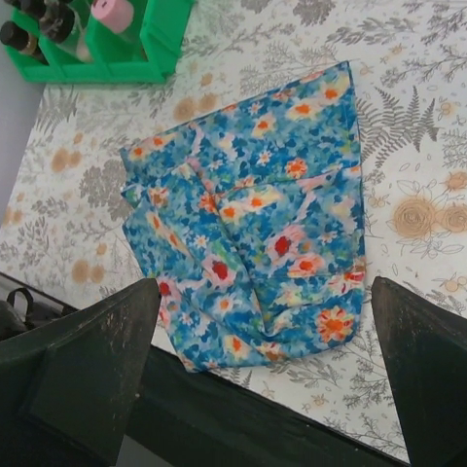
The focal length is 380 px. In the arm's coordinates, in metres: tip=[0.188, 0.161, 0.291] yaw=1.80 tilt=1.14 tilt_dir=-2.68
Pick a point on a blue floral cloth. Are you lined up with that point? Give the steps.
Blue floral cloth: at (244, 224)
Going straight down, the gripper lands at: (389, 309)
Gap right in the image ≈ -0.165 m
Gap up in the image ≈ 0.104 m
Image right, in the arm's axes = (cos(yaw), sin(yaw)) = (cos(1.80), sin(1.80)) = (-0.227, 0.974)
Image up, in the arm's axes = (-sin(yaw), cos(yaw)) = (-0.974, -0.227)
Move = gap right × image right + gap up × image up = -0.165 × (-0.227, 0.974) + 0.104 × (-0.974, -0.227) = (-0.064, -0.184) m
Target = tip + move = (0.188, 0.161) + (-0.064, -0.184) = (0.124, -0.023) m
Length of the move = √((-0.064)² + (-0.184)²) = 0.195 m
Lined up (within 0.02 m)? 0.195 ≥ 0.02, so no
